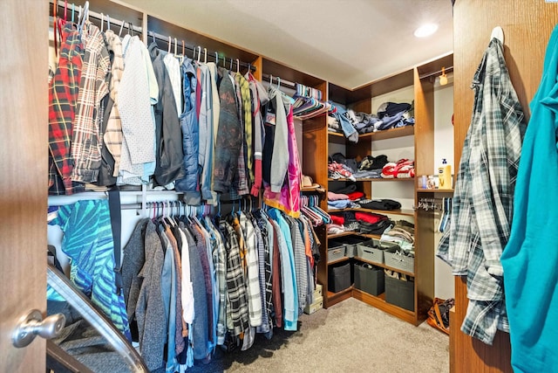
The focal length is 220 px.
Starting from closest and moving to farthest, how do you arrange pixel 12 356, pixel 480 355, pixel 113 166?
pixel 12 356, pixel 480 355, pixel 113 166

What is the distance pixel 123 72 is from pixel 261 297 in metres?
1.53

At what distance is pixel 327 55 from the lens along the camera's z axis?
6.85ft

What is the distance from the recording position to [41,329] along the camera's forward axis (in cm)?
38

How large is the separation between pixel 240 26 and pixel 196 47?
15.8 inches

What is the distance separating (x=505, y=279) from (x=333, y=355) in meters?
1.37

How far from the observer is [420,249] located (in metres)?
2.07

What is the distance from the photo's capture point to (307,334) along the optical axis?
1.83 m

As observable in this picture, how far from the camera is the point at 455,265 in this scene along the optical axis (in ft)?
2.65

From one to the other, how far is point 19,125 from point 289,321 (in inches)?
68.2

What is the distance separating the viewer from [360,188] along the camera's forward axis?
281 centimetres

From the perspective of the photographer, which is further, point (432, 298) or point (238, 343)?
point (432, 298)

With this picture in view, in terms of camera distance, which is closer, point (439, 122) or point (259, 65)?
point (259, 65)

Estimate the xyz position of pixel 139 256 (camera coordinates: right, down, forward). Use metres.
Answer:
(-0.81, 0.40, 1.29)

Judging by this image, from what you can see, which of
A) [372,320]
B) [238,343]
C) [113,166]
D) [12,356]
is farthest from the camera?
[372,320]

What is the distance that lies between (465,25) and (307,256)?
1.59 metres

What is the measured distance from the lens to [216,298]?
1.38m

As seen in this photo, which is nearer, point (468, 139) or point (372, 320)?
point (468, 139)

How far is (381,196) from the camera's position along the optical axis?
265 cm

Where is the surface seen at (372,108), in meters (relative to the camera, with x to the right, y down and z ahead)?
(1.15, -0.95, 2.76)

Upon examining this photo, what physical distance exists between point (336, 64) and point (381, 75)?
62 cm

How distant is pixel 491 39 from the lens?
79cm

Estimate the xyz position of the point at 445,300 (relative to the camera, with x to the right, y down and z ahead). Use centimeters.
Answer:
(157, 107, 211)
